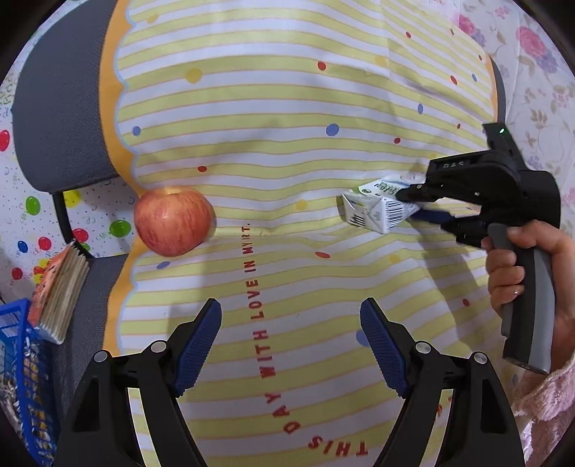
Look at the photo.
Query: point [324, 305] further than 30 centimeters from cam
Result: No.
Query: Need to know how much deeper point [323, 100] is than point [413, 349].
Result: Approximately 10.5 centimeters.
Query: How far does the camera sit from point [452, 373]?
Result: Approximately 5.5 centimeters.
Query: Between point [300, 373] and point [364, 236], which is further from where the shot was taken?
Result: Point [364, 236].
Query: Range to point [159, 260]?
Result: Approximately 19.4 centimeters.
